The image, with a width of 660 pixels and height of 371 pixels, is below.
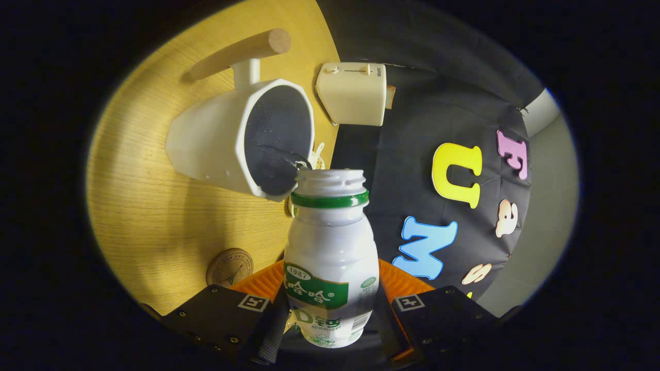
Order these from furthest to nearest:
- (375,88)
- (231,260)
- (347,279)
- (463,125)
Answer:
(463,125) → (375,88) → (231,260) → (347,279)

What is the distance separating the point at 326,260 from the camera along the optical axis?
72 millimetres

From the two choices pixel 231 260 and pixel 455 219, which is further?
pixel 455 219

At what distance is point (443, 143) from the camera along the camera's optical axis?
0.61m

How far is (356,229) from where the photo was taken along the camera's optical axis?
7.9 cm

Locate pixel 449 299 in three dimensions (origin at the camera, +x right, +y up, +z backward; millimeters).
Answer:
(62, -66, -56)

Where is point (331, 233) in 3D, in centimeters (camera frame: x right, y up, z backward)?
(-0.1, -2.2, -7.5)

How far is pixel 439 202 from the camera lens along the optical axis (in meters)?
0.61

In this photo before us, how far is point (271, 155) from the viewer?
4.79 inches

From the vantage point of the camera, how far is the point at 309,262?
73 millimetres

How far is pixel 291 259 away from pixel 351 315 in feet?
0.18

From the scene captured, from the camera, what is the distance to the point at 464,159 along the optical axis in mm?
586

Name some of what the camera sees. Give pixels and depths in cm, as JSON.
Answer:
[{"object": "bottle", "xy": [330, 258], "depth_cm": 7.2}]

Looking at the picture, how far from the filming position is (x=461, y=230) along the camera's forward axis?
1.921ft

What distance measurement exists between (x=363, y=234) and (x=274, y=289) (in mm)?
66

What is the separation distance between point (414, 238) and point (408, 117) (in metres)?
0.60

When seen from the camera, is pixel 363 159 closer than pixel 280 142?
No

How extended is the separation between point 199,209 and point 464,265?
3.263 feet
